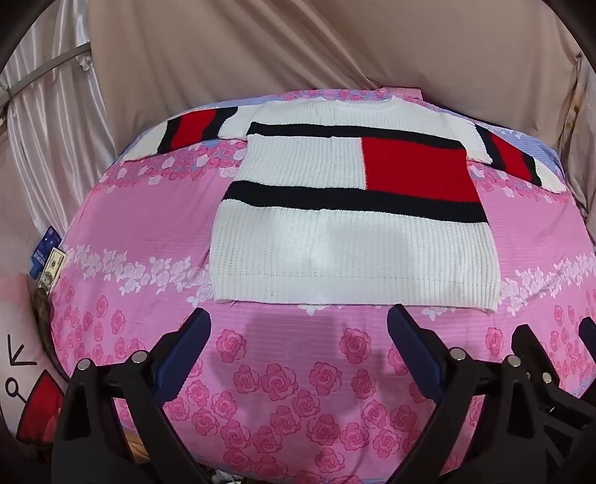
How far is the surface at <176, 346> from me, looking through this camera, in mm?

76 millimeters

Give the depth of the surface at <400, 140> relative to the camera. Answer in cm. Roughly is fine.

39 centimeters

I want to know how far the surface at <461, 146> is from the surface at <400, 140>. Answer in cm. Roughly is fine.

15 centimeters

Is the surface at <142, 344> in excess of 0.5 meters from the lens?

no

